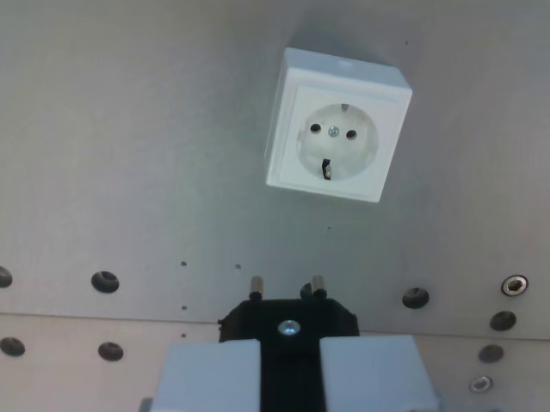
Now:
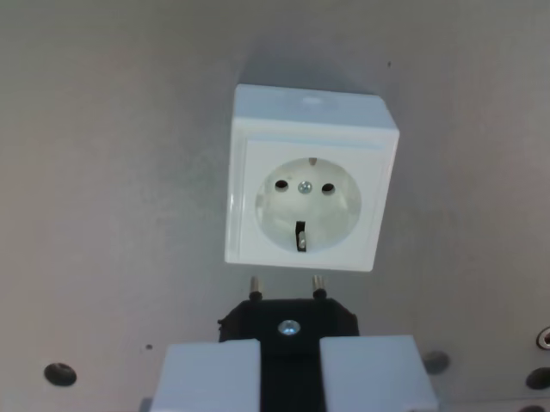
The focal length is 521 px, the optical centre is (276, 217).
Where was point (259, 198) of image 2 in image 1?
[300, 133]
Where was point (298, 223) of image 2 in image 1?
[324, 160]
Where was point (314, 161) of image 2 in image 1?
[346, 107]
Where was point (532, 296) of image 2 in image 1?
[500, 247]
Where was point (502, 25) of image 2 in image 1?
[496, 21]
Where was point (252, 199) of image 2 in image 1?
[295, 134]
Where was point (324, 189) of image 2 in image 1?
[348, 135]
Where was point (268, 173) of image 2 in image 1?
[310, 114]
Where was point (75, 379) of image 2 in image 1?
[117, 287]
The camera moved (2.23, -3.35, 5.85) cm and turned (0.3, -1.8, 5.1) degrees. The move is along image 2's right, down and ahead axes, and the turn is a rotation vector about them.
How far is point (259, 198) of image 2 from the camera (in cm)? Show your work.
Same point in image 1: (300, 133)
Lens distortion: small
Without the rotation = (300, 133) rotated by (-0.3, 1.8, -5.1) degrees = (309, 133)
Disparity in y = 133 − 198 = -65 px
Pixels from centre = 133 − 217 = -84 px
Depth = (focal length × move down − pixels from centre × move ahead) ÷ disparity = (521 × (-3.35) − (-84) × 5.85) ÷ (-65) = (-1745.35 − (-491.4)) ÷ (-65) = -1253.95 ÷ (-65) = 19.3 cm
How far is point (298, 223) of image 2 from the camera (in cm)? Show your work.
Same point in image 1: (324, 160)
Lens distortion: small
Without the rotation = (324, 160) rotated by (-0.3, 1.8, -5.1) degrees = (335, 158)
Disparity in y = 158 − 223 = -65 px
Pixels from centre = 158 − 217 = -59 px
Depth = (focal length × move down − pixels from centre × move ahead) ÷ disparity = (521 × (-3.35) − (-59) × 5.85) ÷ (-65) = (-1745.35 − (-345.15)) ÷ (-65) = -1400.2 ÷ (-65) = 21.5 cm
